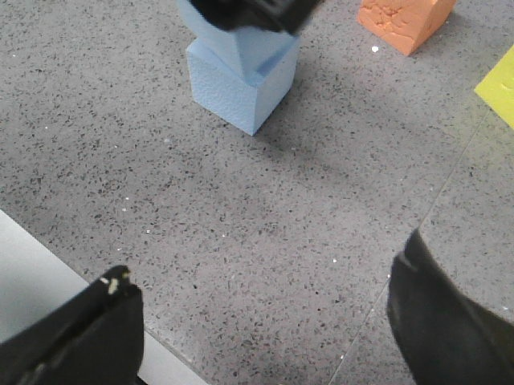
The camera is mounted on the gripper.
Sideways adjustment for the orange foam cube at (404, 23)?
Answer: Something like 12.0 centimetres to the right.
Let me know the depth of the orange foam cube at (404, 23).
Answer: I'd estimate 33.3 centimetres.
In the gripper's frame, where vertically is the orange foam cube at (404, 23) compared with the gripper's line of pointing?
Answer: 7.9 centimetres up.
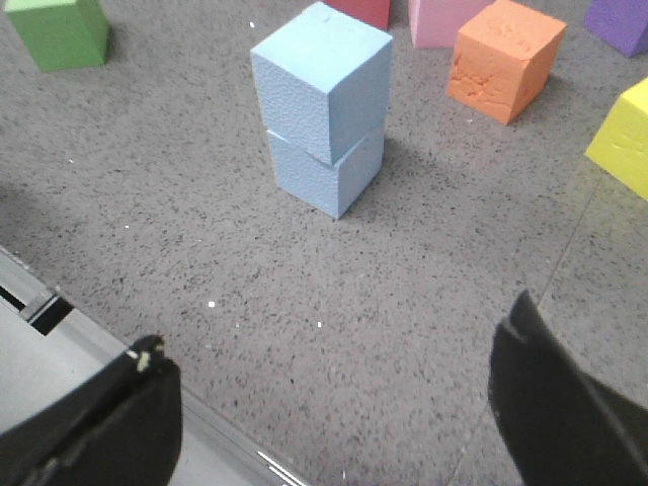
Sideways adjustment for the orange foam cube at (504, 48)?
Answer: Something like 13.0 centimetres to the right.
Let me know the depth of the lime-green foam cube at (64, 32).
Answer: I'd estimate 44.0 centimetres.
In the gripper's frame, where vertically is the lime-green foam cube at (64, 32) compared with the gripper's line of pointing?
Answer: 7.9 centimetres up.
